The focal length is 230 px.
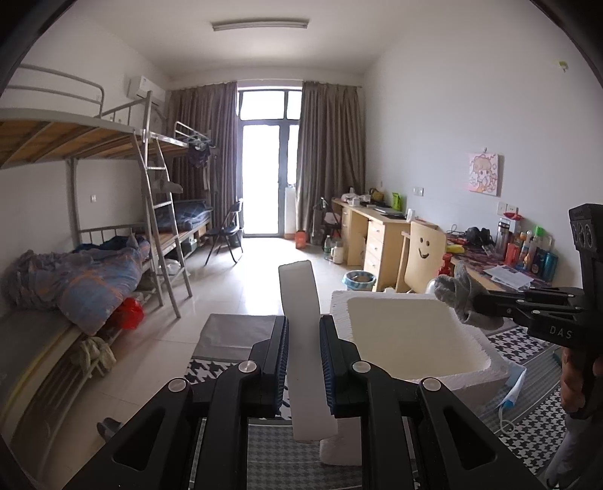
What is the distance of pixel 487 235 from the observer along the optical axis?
1149 mm

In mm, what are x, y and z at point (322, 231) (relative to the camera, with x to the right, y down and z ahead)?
(277, -445, 3371)

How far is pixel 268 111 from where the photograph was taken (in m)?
3.308

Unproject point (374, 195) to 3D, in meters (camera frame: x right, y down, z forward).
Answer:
(0.944, -0.897, 2.920)

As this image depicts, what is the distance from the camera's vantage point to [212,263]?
9.166ft

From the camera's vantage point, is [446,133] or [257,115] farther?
[257,115]

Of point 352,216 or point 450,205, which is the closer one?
point 450,205

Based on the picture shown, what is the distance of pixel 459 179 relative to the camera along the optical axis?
1.497 metres

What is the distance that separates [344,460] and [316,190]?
3.709m

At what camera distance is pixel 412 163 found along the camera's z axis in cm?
219.1

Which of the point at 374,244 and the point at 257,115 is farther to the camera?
the point at 257,115

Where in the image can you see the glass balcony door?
(270, 162)

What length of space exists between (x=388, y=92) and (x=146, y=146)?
2.964 meters

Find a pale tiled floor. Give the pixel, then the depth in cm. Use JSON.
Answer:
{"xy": [241, 287], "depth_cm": 226.6}

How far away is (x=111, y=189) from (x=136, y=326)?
185.1 cm

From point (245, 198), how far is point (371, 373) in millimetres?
3973

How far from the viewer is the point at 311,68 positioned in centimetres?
291.2

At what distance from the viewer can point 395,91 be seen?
2.213 meters

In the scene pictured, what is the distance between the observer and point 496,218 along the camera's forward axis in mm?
1153
